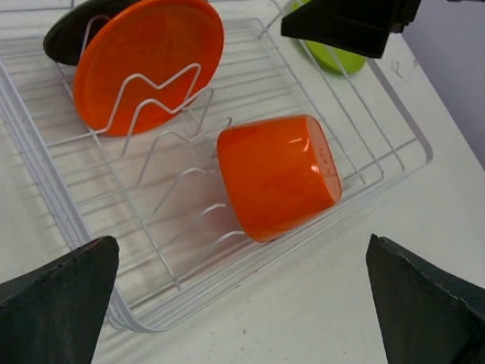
Of the two sideways gaps around the orange plate near (167, 33), is the gap to the left border the larger one? Answer: no
Suppose a robot drags the dish rack near (147, 189) a little to the left. Relative to the image, is that toward the centre or away from the centre? Answer: away from the centre
